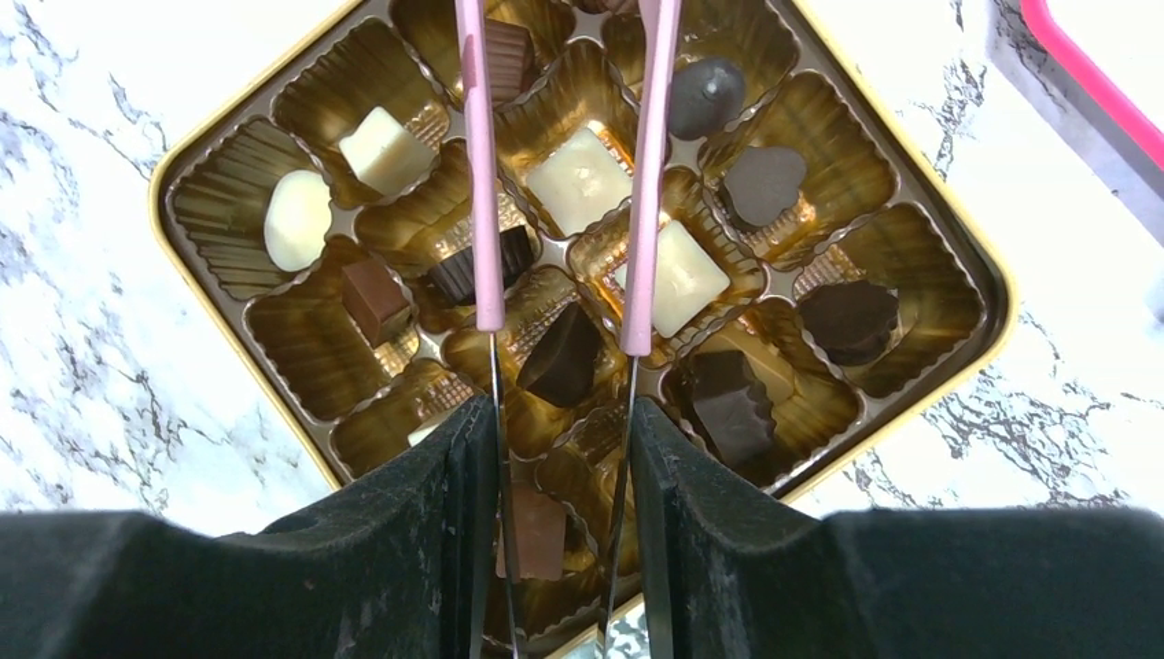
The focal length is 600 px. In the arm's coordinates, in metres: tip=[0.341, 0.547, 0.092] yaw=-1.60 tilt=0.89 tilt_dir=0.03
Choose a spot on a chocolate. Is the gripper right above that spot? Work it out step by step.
Chocolate: pixel (555, 376)
Where the gripper would land: (578, 395)
Error right in the picture: about -0.007 m
Error up in the picture: about 0.006 m
Picture right, in the arm's axes = (cos(yaw), sin(yaw)) = (cos(-1.60), sin(-1.60)) = (-0.029, -1.000)
Picture up, in the arm's axes = (-sin(yaw), cos(yaw)) = (1.000, -0.029)
Move = error right * picture right + error up * picture up = -0.007 * (-0.029, -1.000) + 0.006 * (1.000, -0.029) = (0.006, 0.007) m
Target = tip + move = (0.341, 0.547) + (0.006, 0.007) = (0.347, 0.554) m
Distance to move = sqrt(0.006^2 + 0.007^2) = 0.009 m
Lined up (within 0.02 m)? 0.009 < 0.02, so yes
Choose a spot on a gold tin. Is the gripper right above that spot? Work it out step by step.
Gold tin: pixel (879, 227)
Where the gripper would land: (578, 395)
Error right in the picture: about 0.088 m
Error up in the picture: about 0.049 m
Picture right, in the arm's axes = (cos(yaw), sin(yaw)) = (cos(-1.60), sin(-1.60)) = (-0.029, -1.000)
Picture up, in the arm's axes = (-sin(yaw), cos(yaw)) = (1.000, -0.029)
Move = error right * picture right + error up * picture up = 0.088 * (-0.029, -1.000) + 0.049 * (1.000, -0.029) = (0.046, -0.089) m
Target = tip + move = (0.341, 0.547) + (0.046, -0.089) = (0.387, 0.458) m
Distance to move = sqrt(0.046^2 + (-0.089)^2) = 0.100 m
Lined up (within 0.02 m)? 0.100 >= 0.02, so no
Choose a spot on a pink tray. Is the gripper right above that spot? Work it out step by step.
Pink tray: pixel (1085, 67)
Where the gripper would land: (578, 395)
Error right in the picture: about 0.152 m
Error up in the picture: about 0.096 m
Picture right, in the arm's axes = (cos(yaw), sin(yaw)) = (cos(-1.60), sin(-1.60)) = (-0.029, -1.000)
Picture up, in the arm's axes = (-sin(yaw), cos(yaw)) = (1.000, -0.029)
Move = error right * picture right + error up * picture up = 0.152 * (-0.029, -1.000) + 0.096 * (1.000, -0.029) = (0.092, -0.155) m
Target = tip + move = (0.341, 0.547) + (0.092, -0.155) = (0.433, 0.392) m
Distance to move = sqrt(0.092^2 + (-0.155)^2) = 0.180 m
Lined up (within 0.02 m)? 0.180 >= 0.02, so no
